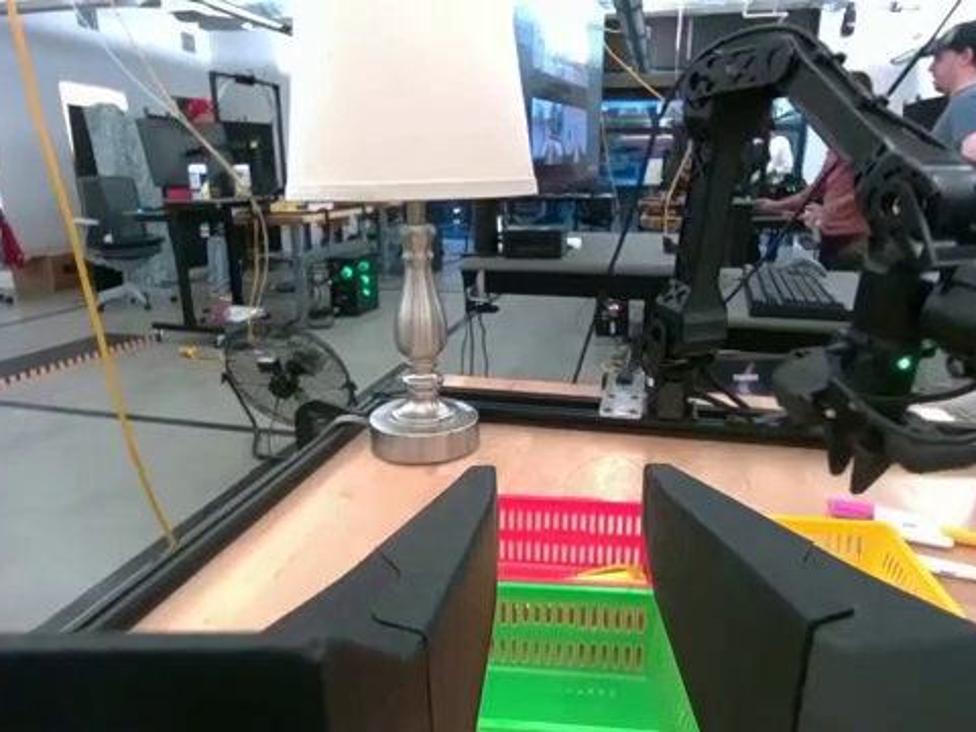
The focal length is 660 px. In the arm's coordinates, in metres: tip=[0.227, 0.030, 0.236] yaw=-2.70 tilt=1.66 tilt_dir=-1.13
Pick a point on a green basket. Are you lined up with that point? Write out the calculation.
Green basket: pixel (584, 674)
Spot straight below the gripper: below the picture
Offset right in the picture ≈ 0.041 m
Offset up in the picture ≈ 0.248 m
Picture right, in the arm's axes = (cos(yaw), sin(yaw)) = (cos(-2.70), sin(-2.70)) = (-0.904, -0.427)
Picture up, in the arm's axes = (-sin(yaw), cos(yaw)) = (0.427, -0.904)
Move = offset right × picture right + offset up × picture up = 0.041 × (-0.904, -0.427) + 0.248 × (0.427, -0.904) = (0.069, -0.242) m
Target = tip + move = (0.227, 0.030) + (0.069, -0.242) = (0.296, -0.212) m
Length of the move = √(0.069² + (-0.242)²) = 0.252 m
Lined up (within 0.02 m)? 0.252 ≥ 0.02, so no
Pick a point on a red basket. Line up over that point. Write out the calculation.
Red basket: pixel (566, 535)
Spot straight below the gripper: below the picture
Offset right in the picture ≈ 0.041 m
Offset up in the picture ≈ 0.382 m
Picture right, in the arm's axes = (cos(yaw), sin(yaw)) = (cos(-2.70), sin(-2.70)) = (-0.904, -0.427)
Picture up, in the arm's axes = (-sin(yaw), cos(yaw)) = (0.427, -0.904)
Move = offset right × picture right + offset up × picture up = 0.041 × (-0.904, -0.427) + 0.382 × (0.427, -0.904) = (0.126, -0.363) m
Target = tip + move = (0.227, 0.030) + (0.126, -0.363) = (0.353, -0.333) m
Length of the move = √(0.126² + (-0.363)²) = 0.384 m
Already lined up (within 0.02 m)? 0.384 ≥ 0.02, so no
